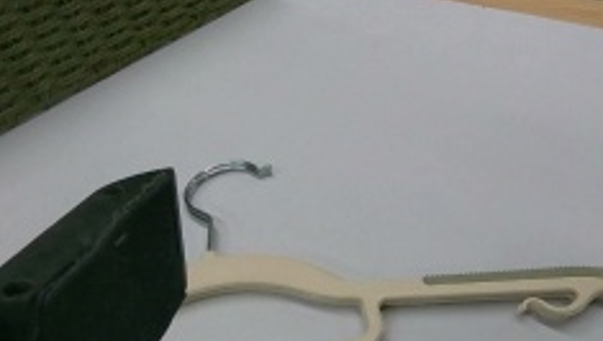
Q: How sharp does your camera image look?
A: The image is a bit soft and low in resolution.
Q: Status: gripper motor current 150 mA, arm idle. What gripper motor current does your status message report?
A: It reports a gripper motor current of 150 mA.
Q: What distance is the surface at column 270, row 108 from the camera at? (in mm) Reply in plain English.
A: 405 mm or so.
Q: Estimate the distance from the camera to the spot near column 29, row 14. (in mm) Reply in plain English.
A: Estimated at 432 mm.
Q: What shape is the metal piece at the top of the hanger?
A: A curved hook
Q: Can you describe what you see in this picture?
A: A cream clothes hanger with a metal hook lies on a white surface, with a dark gripper part at the lower left and a green woven item in the upper left corner.
